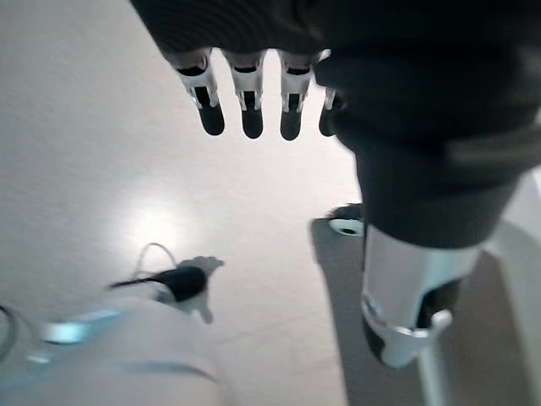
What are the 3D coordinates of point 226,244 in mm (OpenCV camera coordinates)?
(-115, 55, 615)

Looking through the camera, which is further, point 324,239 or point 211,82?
point 324,239

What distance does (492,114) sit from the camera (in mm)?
48

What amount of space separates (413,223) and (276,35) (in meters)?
0.058

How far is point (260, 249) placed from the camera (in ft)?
2.099

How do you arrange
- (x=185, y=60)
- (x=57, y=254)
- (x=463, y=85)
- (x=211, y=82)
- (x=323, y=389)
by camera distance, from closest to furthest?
(x=463, y=85) < (x=185, y=60) < (x=211, y=82) < (x=57, y=254) < (x=323, y=389)

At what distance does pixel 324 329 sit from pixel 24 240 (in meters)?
0.677

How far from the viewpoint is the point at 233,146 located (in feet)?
2.233

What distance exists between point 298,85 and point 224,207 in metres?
0.505

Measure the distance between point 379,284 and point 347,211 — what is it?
1.905 ft

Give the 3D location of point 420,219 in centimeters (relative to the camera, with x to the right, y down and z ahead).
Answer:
(3.4, 0.0, 6.2)

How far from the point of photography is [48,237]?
562 millimetres

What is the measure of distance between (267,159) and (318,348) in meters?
0.481

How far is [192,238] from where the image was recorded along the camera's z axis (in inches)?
23.47

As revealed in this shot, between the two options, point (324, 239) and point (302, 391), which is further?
point (324, 239)

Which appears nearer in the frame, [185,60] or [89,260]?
[185,60]

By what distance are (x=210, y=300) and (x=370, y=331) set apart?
528 millimetres

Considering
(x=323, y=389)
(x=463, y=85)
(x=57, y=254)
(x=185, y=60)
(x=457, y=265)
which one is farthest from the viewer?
(x=323, y=389)

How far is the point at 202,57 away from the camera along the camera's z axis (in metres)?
0.113

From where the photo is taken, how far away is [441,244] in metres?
0.063

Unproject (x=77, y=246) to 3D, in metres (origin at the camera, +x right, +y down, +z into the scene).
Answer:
(-0.419, 0.053, 0.569)

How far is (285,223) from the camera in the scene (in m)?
0.677

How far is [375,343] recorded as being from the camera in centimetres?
9.2
